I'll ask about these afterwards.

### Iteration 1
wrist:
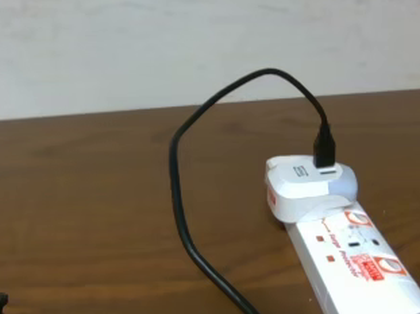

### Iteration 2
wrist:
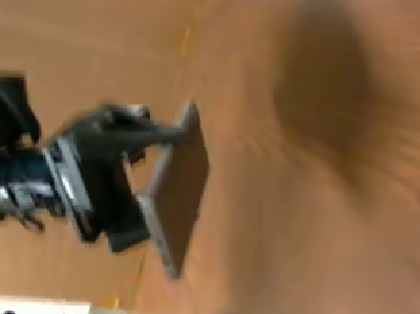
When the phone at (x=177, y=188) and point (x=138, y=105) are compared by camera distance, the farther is point (x=138, y=105).
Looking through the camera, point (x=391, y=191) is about 300 mm away.
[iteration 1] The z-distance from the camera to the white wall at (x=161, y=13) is 559 mm.
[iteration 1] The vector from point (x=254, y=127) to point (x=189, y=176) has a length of 133 mm.
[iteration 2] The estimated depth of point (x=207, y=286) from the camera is 604 mm.
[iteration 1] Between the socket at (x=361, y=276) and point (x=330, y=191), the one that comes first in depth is the socket at (x=361, y=276).
